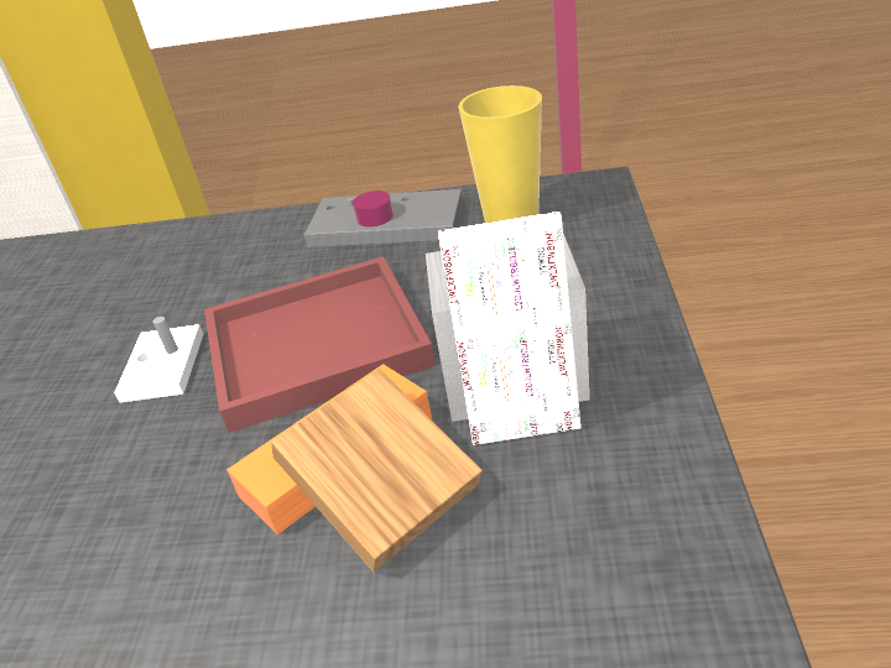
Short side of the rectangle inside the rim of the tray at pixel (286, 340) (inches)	4.7
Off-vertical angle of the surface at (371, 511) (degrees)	69
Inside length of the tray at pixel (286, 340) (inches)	5.4
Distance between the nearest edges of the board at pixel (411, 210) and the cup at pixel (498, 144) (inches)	1.0
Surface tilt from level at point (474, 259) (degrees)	79
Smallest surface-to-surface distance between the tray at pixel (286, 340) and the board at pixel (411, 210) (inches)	2.2
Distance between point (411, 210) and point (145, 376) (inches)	10.9
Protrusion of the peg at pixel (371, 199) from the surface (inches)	0.7
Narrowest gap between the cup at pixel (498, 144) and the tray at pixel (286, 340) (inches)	4.0
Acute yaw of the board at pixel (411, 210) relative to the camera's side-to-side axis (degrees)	7
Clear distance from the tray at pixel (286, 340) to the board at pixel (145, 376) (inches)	0.3
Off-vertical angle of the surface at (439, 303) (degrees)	90
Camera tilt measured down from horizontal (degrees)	37
